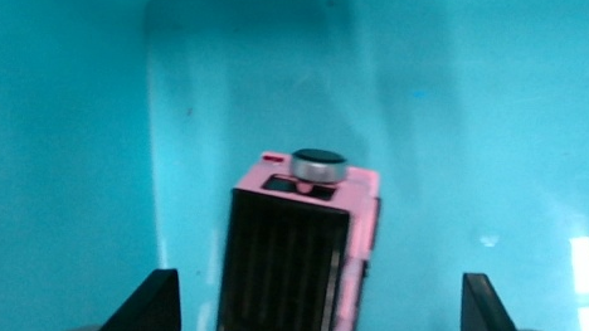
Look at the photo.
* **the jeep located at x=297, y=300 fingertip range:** 22mm.
